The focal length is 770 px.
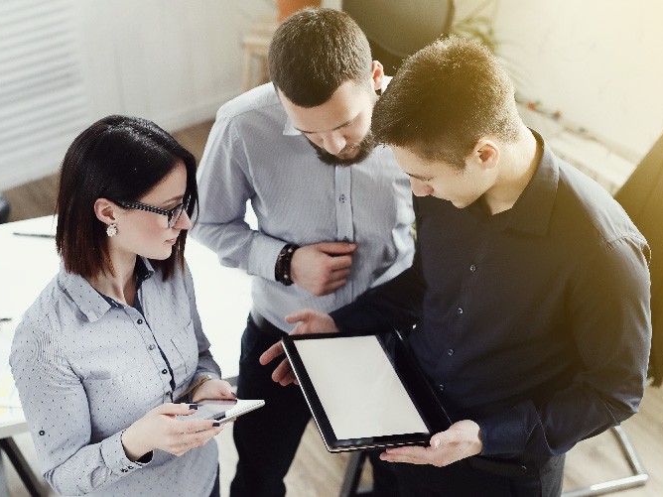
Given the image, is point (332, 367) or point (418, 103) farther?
point (332, 367)

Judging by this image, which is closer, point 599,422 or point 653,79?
point 599,422

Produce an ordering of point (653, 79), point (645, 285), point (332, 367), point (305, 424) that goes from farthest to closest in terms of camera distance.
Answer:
1. point (653, 79)
2. point (305, 424)
3. point (332, 367)
4. point (645, 285)

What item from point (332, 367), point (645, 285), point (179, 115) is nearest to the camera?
point (645, 285)

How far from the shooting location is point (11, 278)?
7.33 feet

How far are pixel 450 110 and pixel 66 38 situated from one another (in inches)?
123

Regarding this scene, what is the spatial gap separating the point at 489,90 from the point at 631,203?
0.99 m

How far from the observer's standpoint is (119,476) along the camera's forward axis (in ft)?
4.70

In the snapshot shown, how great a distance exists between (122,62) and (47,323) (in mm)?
3060

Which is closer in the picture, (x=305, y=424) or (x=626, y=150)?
(x=305, y=424)

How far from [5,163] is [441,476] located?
315cm

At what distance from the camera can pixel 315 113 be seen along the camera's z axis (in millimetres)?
1558

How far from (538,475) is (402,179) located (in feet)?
2.37

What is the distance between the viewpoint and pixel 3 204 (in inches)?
105

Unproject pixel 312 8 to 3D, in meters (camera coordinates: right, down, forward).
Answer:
(-0.04, -0.54, 1.71)

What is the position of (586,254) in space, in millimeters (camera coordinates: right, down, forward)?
(435, 10, 1305)

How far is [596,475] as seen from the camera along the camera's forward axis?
2.67 m

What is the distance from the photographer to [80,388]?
1.40 m

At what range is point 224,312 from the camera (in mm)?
2166

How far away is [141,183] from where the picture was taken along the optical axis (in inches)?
54.9

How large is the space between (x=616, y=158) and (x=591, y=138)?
8.0 inches

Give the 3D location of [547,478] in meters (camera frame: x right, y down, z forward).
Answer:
(0.45, 0.48, 1.58)

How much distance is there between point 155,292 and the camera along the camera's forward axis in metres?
1.58
